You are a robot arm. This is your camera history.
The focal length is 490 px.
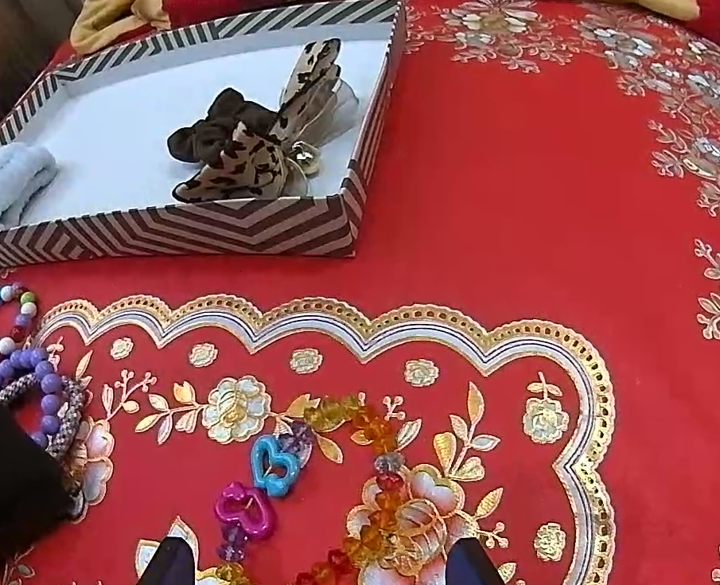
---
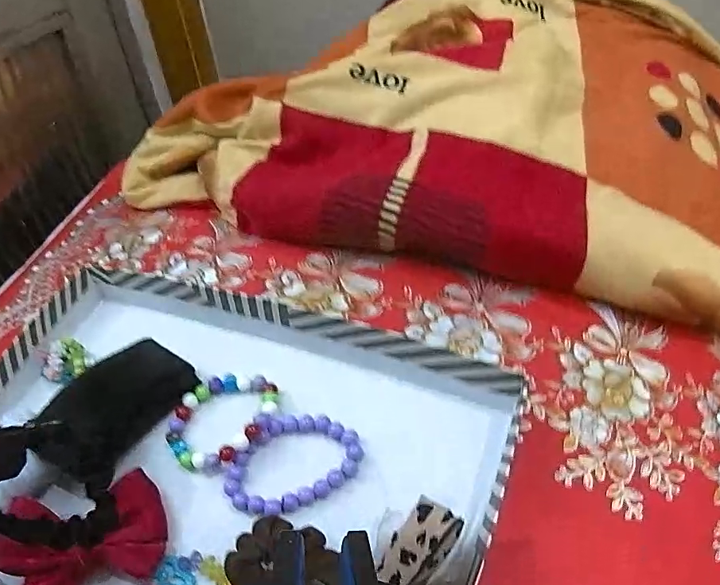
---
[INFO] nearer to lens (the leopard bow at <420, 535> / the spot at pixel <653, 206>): The leopard bow at <420, 535>.
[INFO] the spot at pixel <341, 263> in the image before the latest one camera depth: 8 inches.
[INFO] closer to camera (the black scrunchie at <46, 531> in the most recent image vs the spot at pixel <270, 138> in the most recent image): The black scrunchie at <46, 531> in the most recent image.
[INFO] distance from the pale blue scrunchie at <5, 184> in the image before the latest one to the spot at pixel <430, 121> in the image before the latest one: 11 inches.
